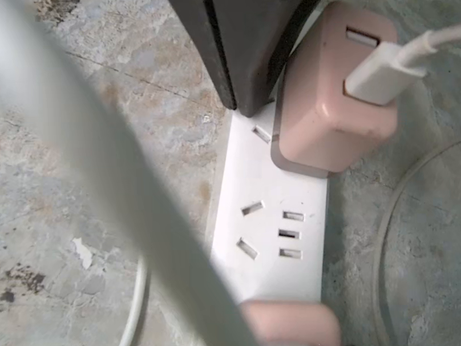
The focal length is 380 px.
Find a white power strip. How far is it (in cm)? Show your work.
Pixel: (271, 202)
Endpoints: (217, 200), (326, 206)
Span in pixels = √((326 - 217)² + (206 - 200)²) = 109 px
Actual span ≈ 4.0 cm
Depth = focal length · actual span / span in pixels = 380 · 4.0 / 109 = 13.9 cm
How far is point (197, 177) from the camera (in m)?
0.163
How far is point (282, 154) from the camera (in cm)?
13.7
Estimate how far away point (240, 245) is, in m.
0.131
